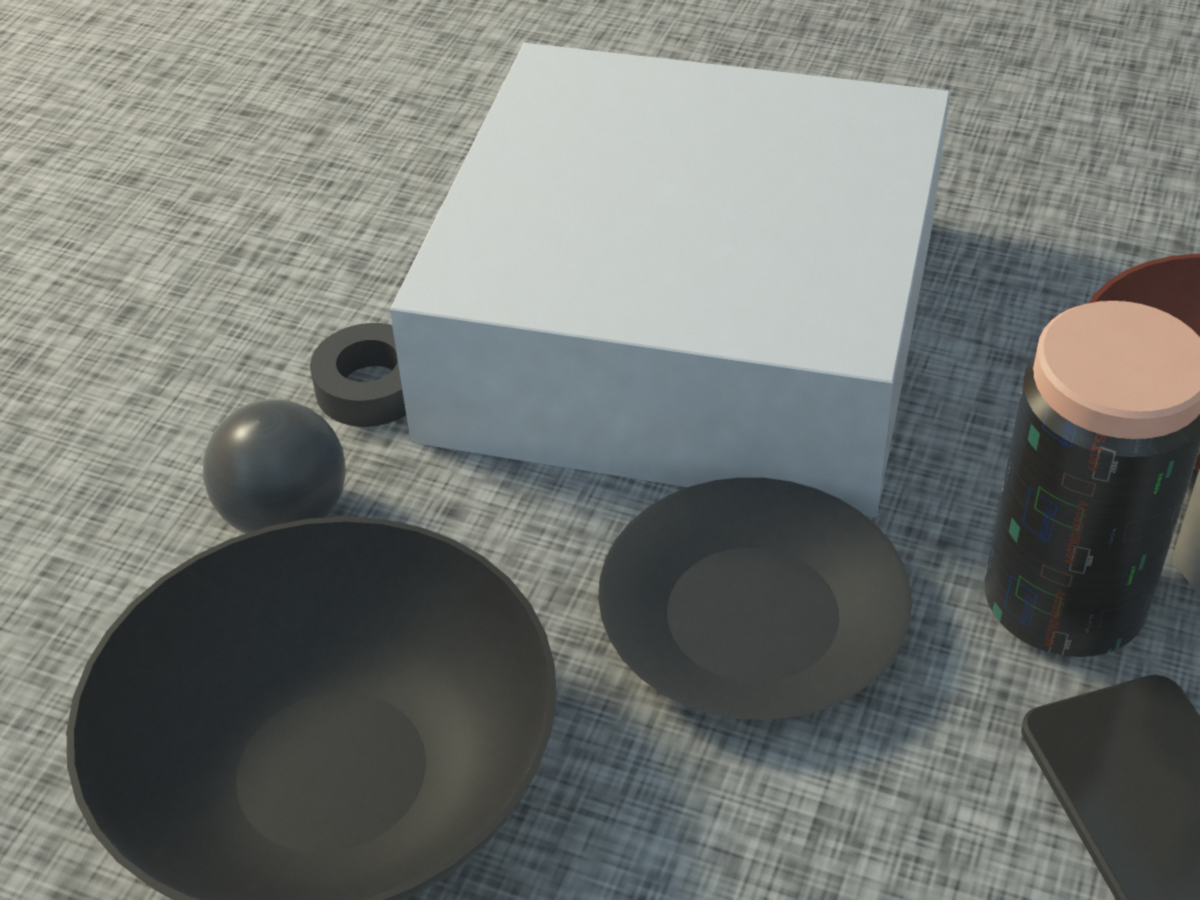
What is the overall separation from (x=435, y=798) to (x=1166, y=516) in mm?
324

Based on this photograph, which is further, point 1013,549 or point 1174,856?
point 1013,549

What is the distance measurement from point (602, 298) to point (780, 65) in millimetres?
355

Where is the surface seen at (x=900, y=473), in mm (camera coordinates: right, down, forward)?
(148, 12, 857)

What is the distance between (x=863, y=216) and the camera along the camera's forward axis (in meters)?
0.853

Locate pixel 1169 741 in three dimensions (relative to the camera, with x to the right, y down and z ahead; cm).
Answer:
(24.0, 12.3, 73.3)

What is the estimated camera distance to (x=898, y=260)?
2.719 feet

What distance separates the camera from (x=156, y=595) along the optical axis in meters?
0.750

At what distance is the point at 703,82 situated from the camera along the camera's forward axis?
93.7 cm

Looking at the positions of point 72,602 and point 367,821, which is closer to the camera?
point 367,821

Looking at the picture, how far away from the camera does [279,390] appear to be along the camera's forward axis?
91.2 cm

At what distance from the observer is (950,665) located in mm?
775

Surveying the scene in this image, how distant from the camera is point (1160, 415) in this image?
666mm

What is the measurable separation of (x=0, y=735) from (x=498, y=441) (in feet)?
0.881

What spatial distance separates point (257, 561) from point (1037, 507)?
0.338 metres

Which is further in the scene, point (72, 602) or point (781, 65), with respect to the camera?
point (781, 65)

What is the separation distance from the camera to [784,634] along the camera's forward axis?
0.785 m
